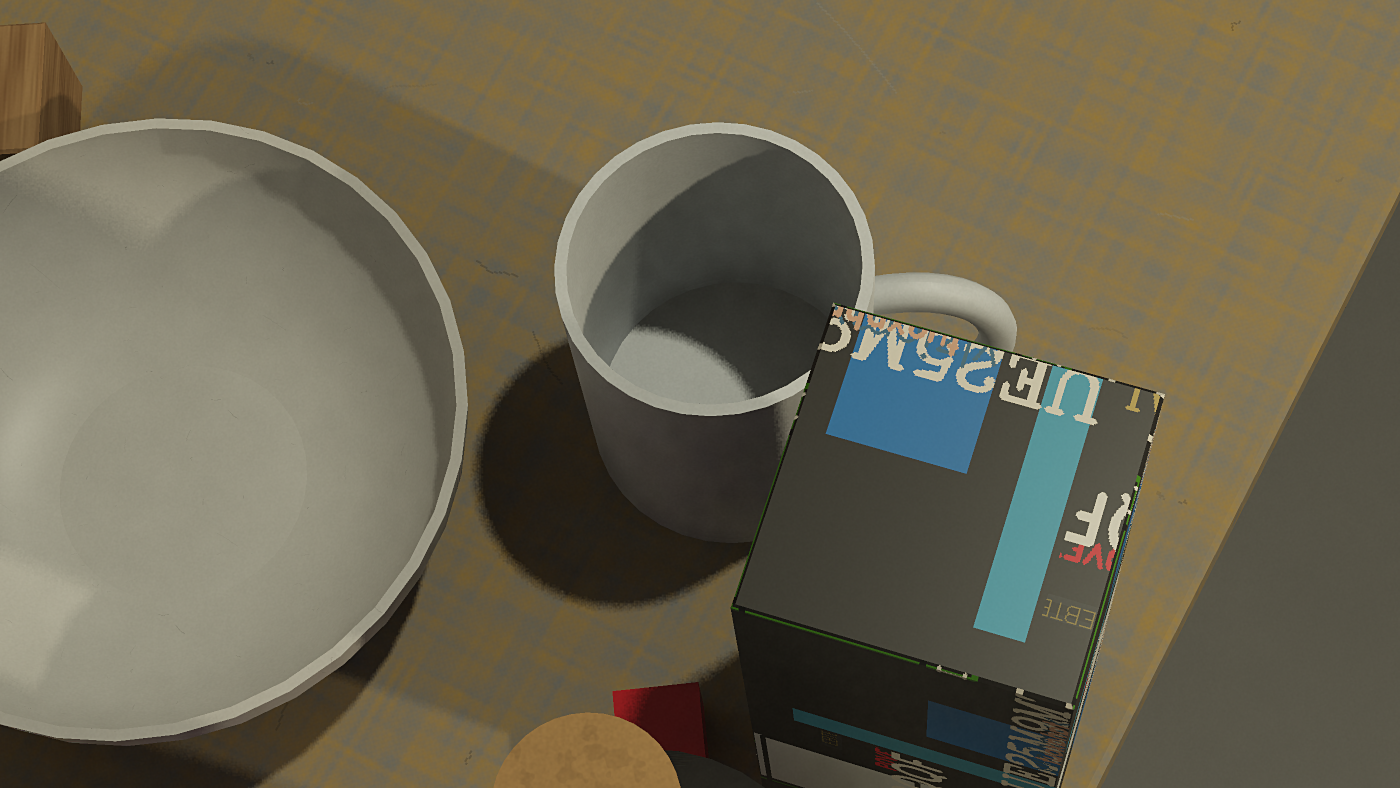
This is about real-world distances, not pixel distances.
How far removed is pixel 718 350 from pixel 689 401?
0.68 inches

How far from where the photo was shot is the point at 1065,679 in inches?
21.50

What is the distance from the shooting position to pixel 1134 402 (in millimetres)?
566

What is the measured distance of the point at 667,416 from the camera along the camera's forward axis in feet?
2.235

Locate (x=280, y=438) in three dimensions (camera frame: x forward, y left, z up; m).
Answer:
(0.782, 0.117, -0.012)

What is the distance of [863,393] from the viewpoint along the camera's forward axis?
57.0cm

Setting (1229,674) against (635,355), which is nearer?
(635,355)

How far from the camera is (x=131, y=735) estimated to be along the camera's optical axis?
2.296 feet

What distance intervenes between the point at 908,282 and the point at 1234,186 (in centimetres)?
14.4

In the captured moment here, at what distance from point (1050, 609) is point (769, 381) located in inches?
9.36

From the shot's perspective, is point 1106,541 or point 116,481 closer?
point 1106,541

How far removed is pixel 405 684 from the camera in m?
0.758

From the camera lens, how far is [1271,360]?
77.6 cm

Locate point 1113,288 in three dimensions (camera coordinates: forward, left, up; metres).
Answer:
(0.787, -0.117, 0.030)

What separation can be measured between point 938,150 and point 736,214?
86 millimetres

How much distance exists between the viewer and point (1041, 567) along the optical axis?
1.820ft

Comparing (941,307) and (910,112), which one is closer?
(941,307)
